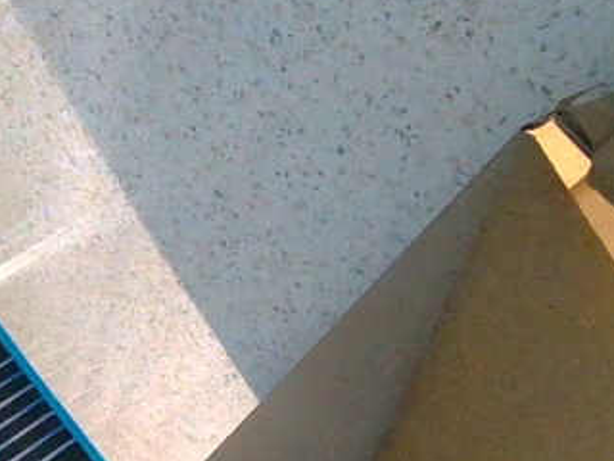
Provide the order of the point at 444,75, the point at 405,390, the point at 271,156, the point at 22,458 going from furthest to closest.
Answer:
the point at 22,458 > the point at 271,156 > the point at 444,75 > the point at 405,390

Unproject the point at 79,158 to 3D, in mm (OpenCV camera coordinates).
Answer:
(-124, -39, 404)

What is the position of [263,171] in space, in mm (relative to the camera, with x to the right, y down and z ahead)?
(-17, -22, 297)

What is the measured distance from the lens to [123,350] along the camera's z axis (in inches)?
19.40

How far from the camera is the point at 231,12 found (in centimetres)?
26.9

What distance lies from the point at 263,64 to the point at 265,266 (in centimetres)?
9.2

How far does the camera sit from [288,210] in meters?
0.298

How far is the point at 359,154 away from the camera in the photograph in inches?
10.16

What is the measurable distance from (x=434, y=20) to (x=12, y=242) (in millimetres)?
427

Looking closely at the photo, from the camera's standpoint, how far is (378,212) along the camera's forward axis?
10.39 inches

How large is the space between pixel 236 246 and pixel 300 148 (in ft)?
0.242

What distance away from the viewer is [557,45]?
7.73 inches

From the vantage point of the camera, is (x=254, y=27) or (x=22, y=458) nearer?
(x=254, y=27)

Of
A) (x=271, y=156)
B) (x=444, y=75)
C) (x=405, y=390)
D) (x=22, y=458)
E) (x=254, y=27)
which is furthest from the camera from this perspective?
(x=22, y=458)

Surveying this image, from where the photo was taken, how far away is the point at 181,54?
0.981ft

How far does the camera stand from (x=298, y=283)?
317mm

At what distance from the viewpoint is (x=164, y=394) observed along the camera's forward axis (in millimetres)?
480

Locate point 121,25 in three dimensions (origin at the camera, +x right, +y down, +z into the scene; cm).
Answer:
(-7.8, -8.5, 31.8)

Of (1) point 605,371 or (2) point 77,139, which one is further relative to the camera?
(2) point 77,139

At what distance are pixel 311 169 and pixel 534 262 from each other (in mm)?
136

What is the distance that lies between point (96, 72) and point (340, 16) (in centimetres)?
15.5

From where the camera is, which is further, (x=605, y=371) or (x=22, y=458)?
(x=22, y=458)

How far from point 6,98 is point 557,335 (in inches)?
14.75
